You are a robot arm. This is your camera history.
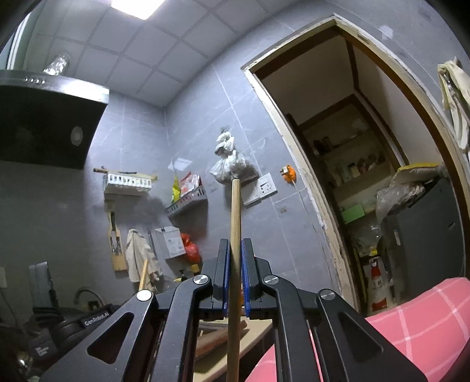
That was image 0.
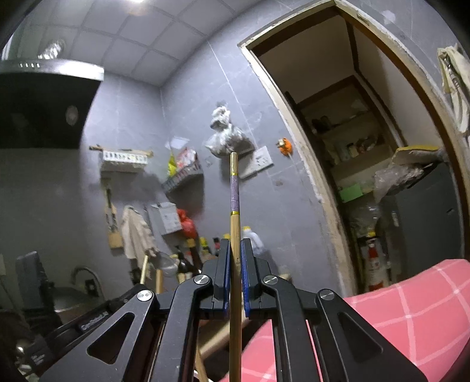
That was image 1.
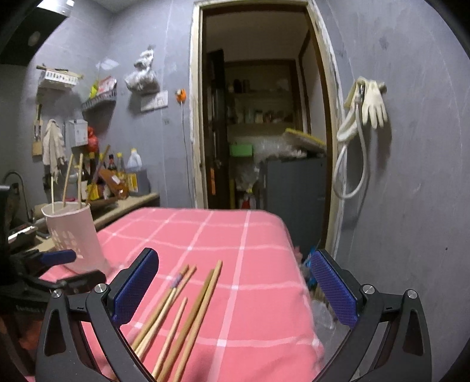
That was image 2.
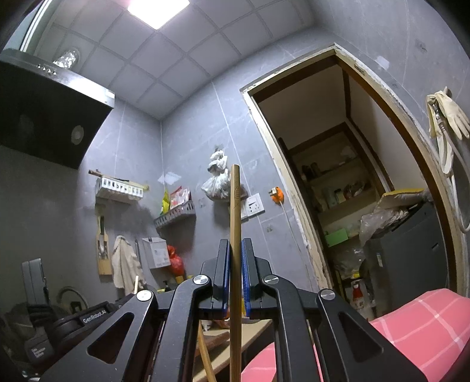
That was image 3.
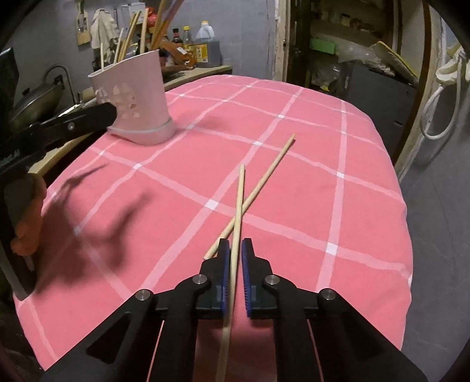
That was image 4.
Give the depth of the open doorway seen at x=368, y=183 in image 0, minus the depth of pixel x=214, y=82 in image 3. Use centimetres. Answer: 31.7
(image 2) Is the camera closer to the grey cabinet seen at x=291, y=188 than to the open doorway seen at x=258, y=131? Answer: yep
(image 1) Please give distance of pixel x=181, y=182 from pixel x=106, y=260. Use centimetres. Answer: 56.8
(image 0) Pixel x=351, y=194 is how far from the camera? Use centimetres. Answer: 166.0
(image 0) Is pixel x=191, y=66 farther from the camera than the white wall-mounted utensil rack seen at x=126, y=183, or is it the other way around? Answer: pixel x=191, y=66
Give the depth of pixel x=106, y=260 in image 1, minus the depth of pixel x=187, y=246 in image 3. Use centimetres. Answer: -37.6
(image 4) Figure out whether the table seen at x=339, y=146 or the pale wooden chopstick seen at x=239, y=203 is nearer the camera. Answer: pale wooden chopstick
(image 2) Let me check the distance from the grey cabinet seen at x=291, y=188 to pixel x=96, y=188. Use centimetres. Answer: 120.7
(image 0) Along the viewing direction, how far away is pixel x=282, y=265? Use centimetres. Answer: 71.5
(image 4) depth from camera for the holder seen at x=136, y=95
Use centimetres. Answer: 18.7
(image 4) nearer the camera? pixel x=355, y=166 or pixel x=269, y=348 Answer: pixel x=269, y=348
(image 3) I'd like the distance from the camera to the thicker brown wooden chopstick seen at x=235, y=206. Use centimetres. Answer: 13.9
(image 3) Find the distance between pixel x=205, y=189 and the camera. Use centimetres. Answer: 87.8
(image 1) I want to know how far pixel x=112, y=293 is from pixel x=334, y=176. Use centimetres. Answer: 207.0
